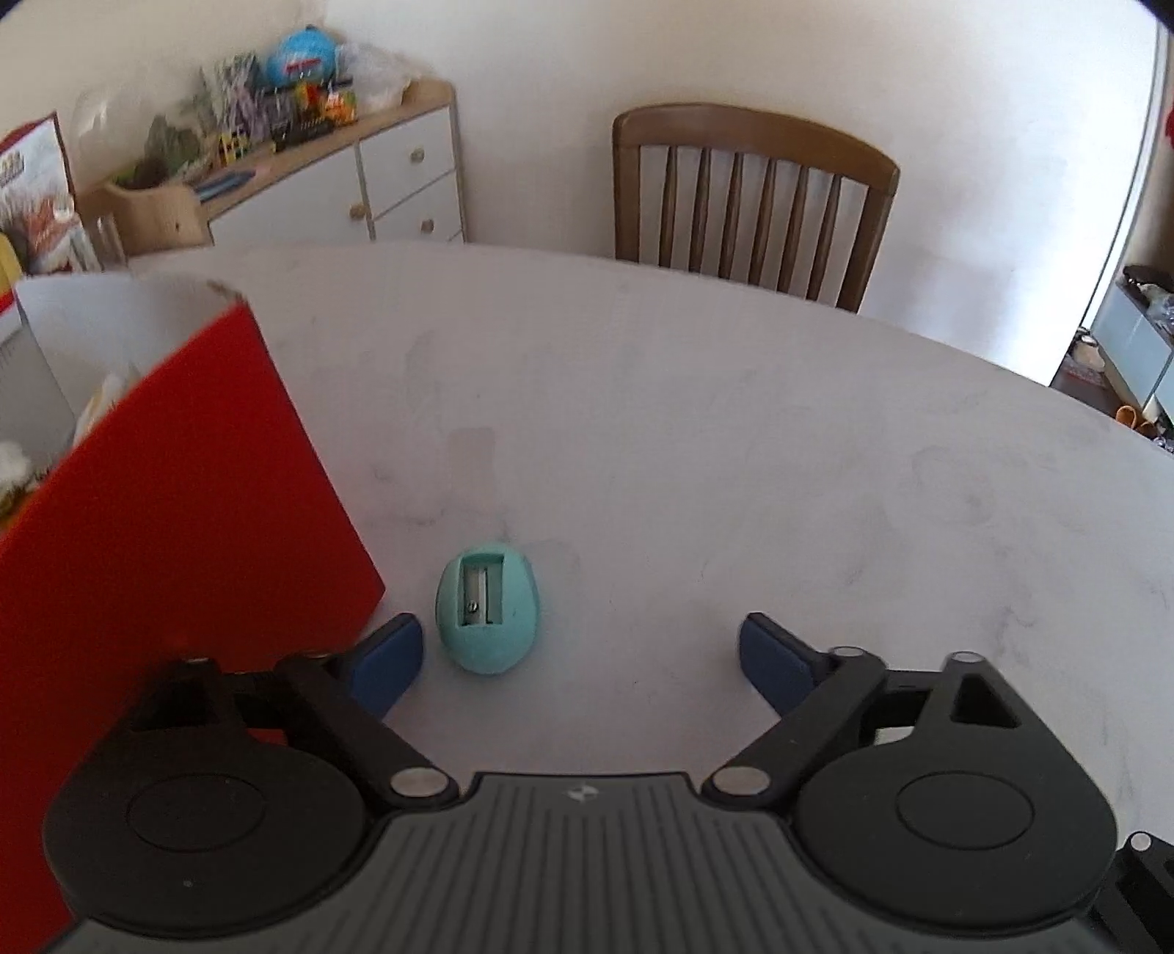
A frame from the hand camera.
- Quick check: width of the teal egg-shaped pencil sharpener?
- approximately 0.030 metres
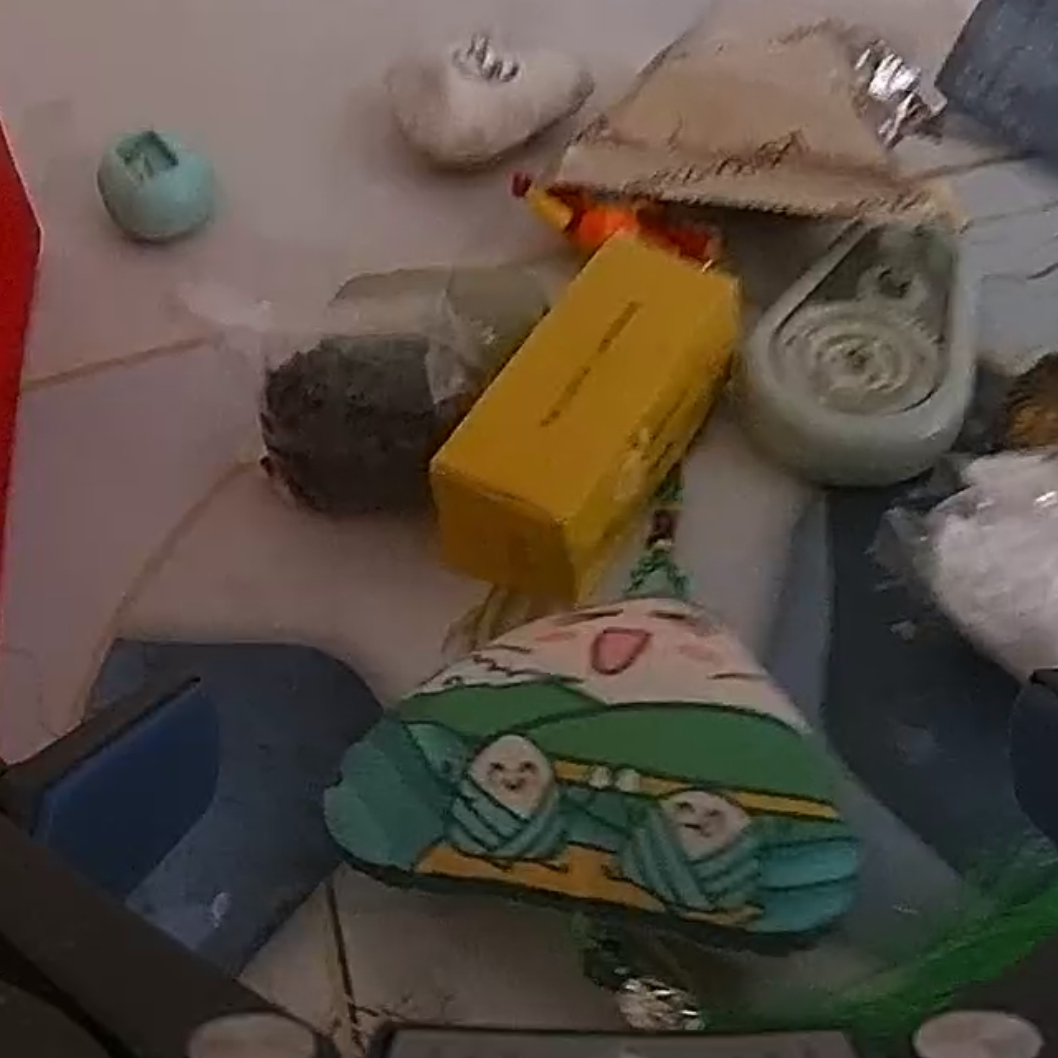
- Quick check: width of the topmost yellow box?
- approximately 0.037 metres
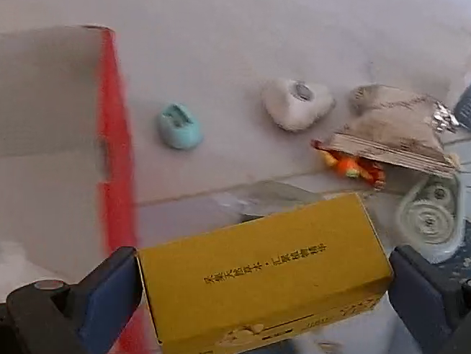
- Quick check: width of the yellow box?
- approximately 0.035 metres
